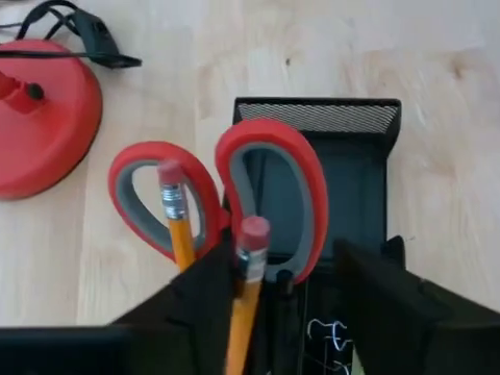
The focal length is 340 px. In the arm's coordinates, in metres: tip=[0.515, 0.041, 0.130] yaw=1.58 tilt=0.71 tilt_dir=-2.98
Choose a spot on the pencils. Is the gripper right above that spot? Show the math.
Pencils: pixel (178, 225)
Where the gripper would land: (280, 249)
Offset right in the picture ≈ -0.029 m
Offset up in the picture ≈ 0.005 m
Picture right, in the arm's axes = (cos(yaw), sin(yaw)) = (cos(1.58), sin(1.58)) = (-0.009, 1.000)
Picture up, in the arm's axes = (-sin(yaw), cos(yaw)) = (-1.000, -0.009)
Move = offset right * picture right + offset up * picture up = -0.029 * (-0.009, 1.000) + 0.005 * (-1.000, -0.009) = (-0.005, -0.029) m
Goal = tip + move = (0.515, 0.041) + (-0.005, -0.029) = (0.510, 0.012) m
Distance to move = sqrt((-0.005)^2 + (-0.029)^2) = 0.029 m
Lined up (within 0.02 m)? 0.029 >= 0.02, so no
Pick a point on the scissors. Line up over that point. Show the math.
Scissors: pixel (268, 198)
Where the gripper would land: (280, 249)
Offset right in the picture ≈ -0.014 m
Offset up in the picture ≈ 0.060 m
Picture right, in the arm's axes = (cos(yaw), sin(yaw)) = (cos(1.58), sin(1.58)) = (-0.009, 1.000)
Picture up, in the arm's axes = (-sin(yaw), cos(yaw)) = (-1.000, -0.009)
Move = offset right * picture right + offset up * picture up = -0.014 * (-0.009, 1.000) + 0.060 * (-1.000, -0.009) = (-0.060, -0.015) m
Goal = tip + move = (0.515, 0.041) + (-0.060, -0.015) = (0.455, 0.026) m
Distance to move = sqrt((-0.060)^2 + (-0.015)^2) = 0.062 m
Lined up before the move (within 0.02 m)? 0.062 >= 0.02, so no
